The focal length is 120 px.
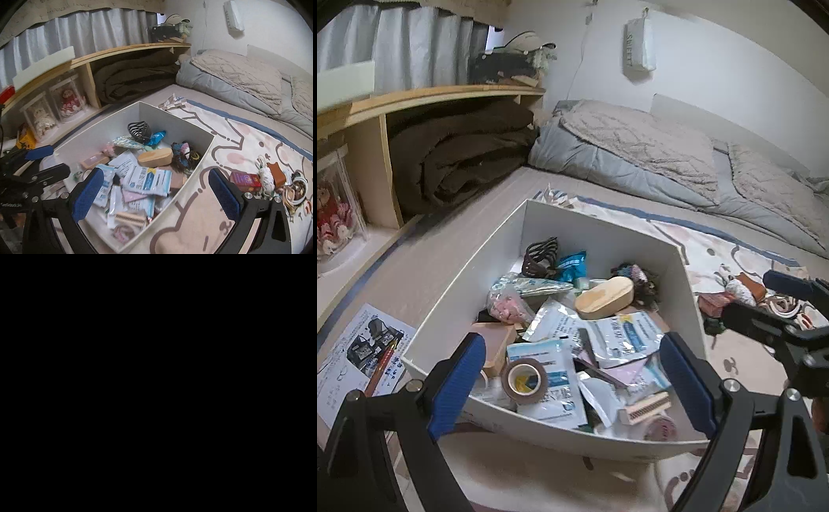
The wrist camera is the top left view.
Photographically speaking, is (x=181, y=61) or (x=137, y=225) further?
(x=181, y=61)

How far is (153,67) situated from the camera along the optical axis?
64.9 cm

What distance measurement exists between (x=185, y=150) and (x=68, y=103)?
60.2cm

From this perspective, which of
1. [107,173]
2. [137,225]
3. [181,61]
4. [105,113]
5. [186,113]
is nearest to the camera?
[137,225]

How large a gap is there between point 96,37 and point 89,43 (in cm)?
7.5

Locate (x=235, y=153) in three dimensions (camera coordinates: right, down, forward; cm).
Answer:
(26.2, 8.5, 34.5)

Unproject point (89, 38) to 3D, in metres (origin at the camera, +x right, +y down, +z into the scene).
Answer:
(-0.463, -0.629, 0.612)

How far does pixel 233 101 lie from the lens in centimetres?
63.1

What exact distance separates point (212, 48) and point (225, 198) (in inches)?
49.47

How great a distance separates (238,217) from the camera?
4.8 cm

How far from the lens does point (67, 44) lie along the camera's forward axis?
50.6 centimetres

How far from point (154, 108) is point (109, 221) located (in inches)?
12.73

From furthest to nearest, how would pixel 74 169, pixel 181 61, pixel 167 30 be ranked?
pixel 167 30 → pixel 181 61 → pixel 74 169

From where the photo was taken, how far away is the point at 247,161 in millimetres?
309

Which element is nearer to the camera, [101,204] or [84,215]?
[84,215]

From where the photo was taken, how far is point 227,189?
0.226ft

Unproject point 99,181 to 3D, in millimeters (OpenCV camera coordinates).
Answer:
(-52, 49, 96)

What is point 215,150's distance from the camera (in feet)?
1.211

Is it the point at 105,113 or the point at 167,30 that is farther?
the point at 167,30

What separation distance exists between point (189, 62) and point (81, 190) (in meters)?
0.861

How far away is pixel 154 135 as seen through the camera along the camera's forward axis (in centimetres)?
37.8

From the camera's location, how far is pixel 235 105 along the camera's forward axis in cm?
63.4

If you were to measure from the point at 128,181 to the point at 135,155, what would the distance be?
3.48 inches
